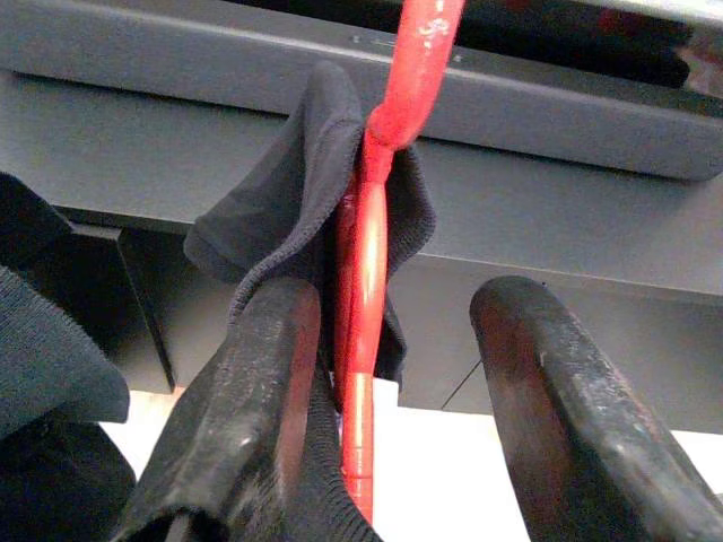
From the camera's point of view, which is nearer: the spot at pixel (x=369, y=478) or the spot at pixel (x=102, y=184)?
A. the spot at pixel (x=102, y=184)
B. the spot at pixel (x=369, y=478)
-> B
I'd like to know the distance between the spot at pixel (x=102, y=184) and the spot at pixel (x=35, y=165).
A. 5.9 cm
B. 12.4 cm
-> A
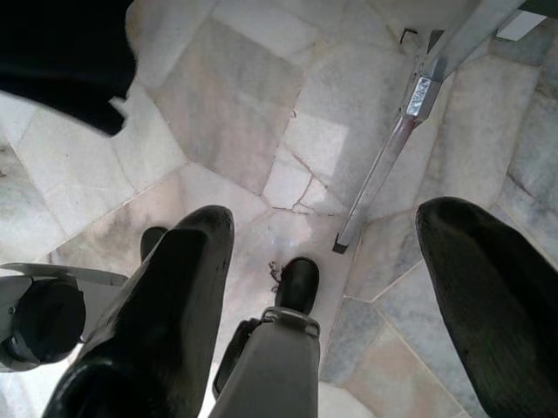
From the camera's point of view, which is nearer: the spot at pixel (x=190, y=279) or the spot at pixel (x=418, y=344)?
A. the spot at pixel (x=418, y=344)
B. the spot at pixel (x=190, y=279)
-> B
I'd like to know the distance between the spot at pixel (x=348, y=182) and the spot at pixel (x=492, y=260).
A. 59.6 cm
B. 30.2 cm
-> A
